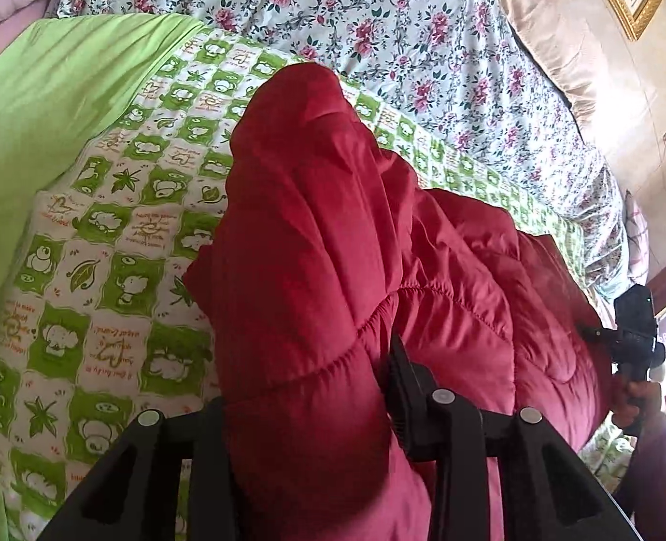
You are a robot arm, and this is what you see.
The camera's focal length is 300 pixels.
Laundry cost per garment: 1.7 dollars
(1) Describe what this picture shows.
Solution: A puffy red garment is held by black grippers above a bed with a green-and-white patterned sheet, with floral fabric behind it and a hand holding another black device at the right.
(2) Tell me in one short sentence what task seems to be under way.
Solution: A red padded garment is being held up and handled with grippers over a bed, perhaps to fold or arrange it.
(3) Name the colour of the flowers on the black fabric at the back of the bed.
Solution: The fabric at the back isn't black; it is pale, with pink flowers.
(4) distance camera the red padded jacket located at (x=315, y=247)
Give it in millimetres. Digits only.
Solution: 97
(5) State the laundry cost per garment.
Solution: 1.7 dollars
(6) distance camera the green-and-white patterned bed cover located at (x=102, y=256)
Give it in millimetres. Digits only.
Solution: 159
